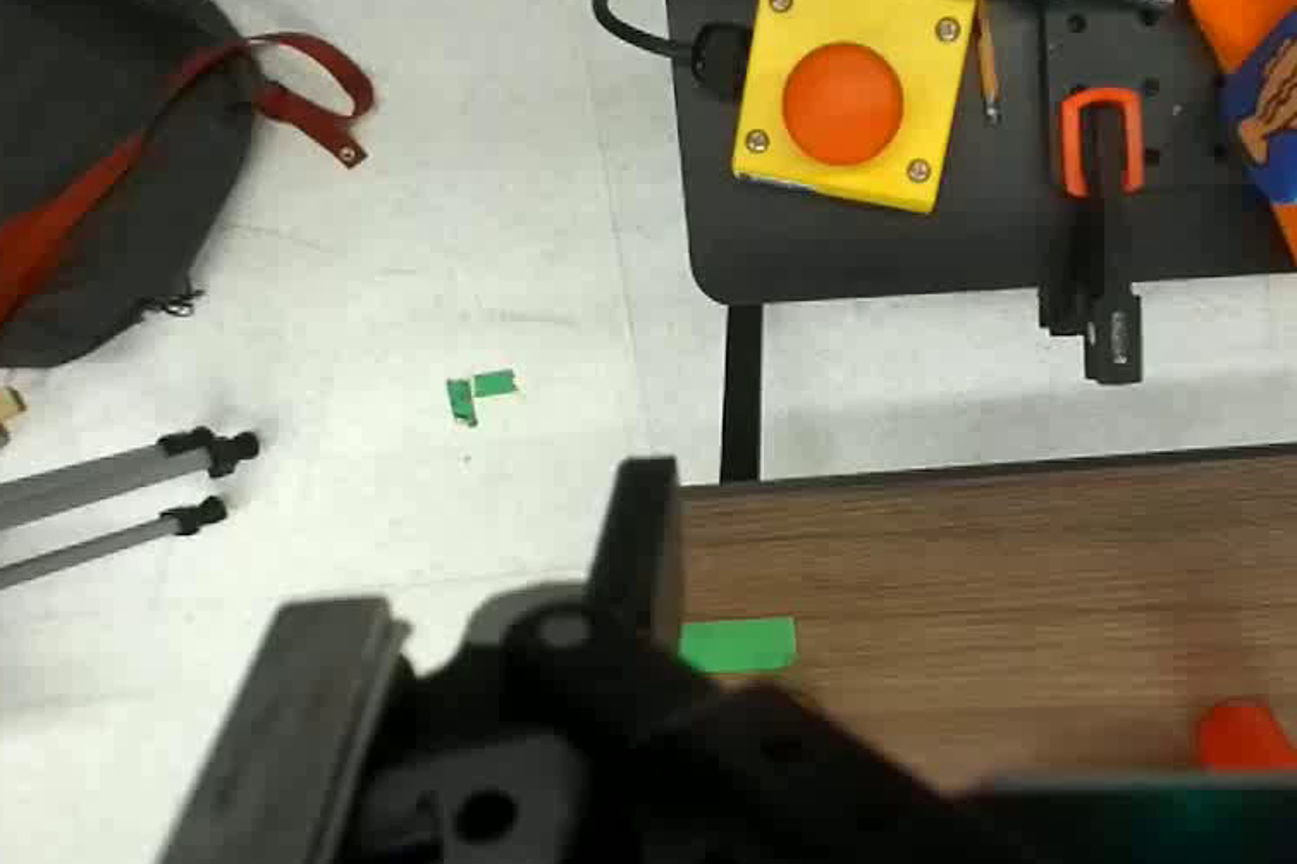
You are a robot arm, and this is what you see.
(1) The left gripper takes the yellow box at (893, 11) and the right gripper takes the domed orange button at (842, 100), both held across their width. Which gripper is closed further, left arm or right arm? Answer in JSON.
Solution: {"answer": "right arm"}
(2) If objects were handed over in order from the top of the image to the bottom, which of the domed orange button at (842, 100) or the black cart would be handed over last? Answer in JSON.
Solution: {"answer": "the black cart"}
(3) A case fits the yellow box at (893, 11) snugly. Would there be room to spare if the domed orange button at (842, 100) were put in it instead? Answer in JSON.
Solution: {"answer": "yes"}
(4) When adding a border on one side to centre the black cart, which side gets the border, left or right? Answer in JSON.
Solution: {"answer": "right"}
